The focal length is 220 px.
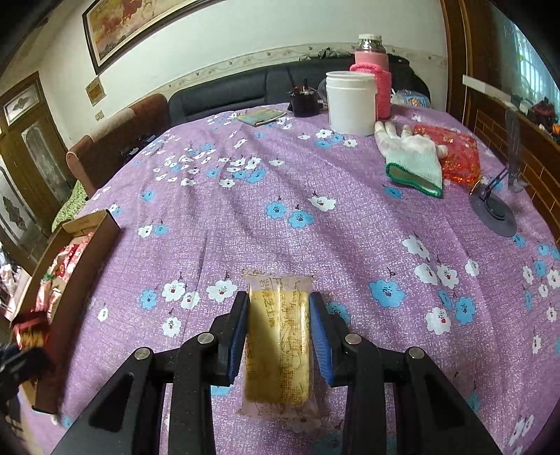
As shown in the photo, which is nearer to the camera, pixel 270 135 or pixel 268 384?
pixel 268 384

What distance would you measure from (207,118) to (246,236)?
557mm

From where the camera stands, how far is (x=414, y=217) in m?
0.174

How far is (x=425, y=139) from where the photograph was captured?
0.688 feet

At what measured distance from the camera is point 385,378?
0.061 meters

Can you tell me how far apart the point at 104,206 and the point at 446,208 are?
552mm

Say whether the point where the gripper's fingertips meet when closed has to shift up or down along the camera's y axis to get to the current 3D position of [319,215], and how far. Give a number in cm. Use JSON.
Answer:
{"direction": "up", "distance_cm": 6.0}

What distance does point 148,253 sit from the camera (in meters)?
0.213

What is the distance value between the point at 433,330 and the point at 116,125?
5.604 feet

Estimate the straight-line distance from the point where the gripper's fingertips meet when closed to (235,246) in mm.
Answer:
83

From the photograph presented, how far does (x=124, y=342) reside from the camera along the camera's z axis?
0.475 ft

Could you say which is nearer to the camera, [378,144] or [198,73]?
[378,144]

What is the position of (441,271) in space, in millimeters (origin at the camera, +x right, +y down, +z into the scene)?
(131, 24, 133)

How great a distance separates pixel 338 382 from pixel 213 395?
0.096 meters

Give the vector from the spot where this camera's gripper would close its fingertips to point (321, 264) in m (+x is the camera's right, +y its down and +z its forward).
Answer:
(0.034, -0.019, 0.034)

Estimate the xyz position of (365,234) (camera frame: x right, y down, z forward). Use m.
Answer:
(0.075, -0.006, 0.172)

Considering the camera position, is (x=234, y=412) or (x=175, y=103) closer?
(x=234, y=412)

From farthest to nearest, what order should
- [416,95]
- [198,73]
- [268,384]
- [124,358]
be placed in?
[198,73]
[416,95]
[124,358]
[268,384]

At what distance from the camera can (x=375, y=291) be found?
0.141 metres

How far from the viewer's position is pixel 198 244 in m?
0.205

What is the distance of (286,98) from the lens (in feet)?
3.607

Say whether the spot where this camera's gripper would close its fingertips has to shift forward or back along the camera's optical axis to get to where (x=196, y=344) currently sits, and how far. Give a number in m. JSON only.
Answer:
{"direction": "back", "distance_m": 0.057}

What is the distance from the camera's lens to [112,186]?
1.259 ft

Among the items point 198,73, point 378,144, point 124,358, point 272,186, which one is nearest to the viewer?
point 124,358

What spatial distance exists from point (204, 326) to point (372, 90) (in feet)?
1.207

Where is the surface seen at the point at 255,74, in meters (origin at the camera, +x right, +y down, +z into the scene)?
(-0.138, -1.088, 1.088)

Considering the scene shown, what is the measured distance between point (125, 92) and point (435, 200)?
2467 millimetres
